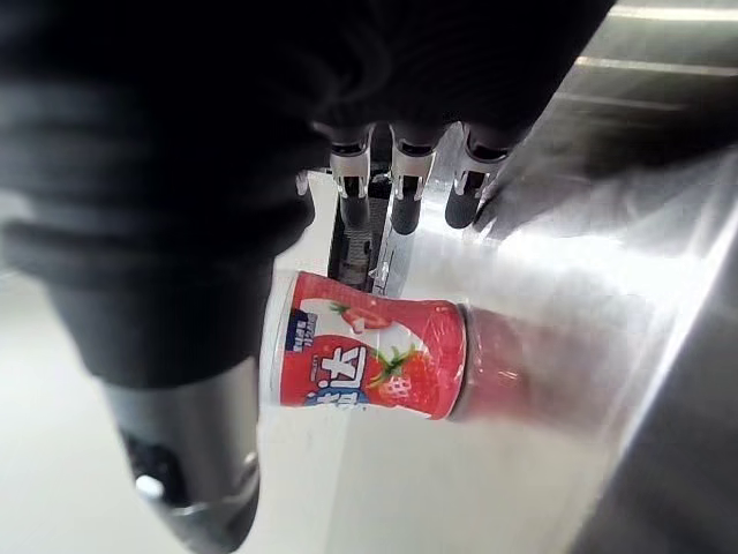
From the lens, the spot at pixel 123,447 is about 7.0 cm away.
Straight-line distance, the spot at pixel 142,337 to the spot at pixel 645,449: 14.0 cm.
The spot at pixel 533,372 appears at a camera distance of 15.8 cm.
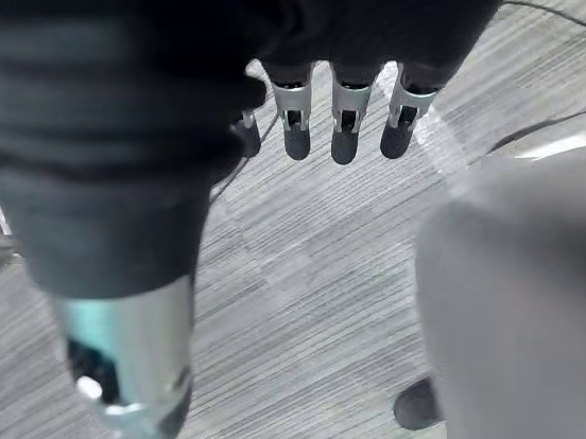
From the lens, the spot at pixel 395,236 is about 57.8 cm away.
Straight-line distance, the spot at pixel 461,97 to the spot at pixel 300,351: 54.7 cm.
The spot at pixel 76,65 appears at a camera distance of 4.3 cm.
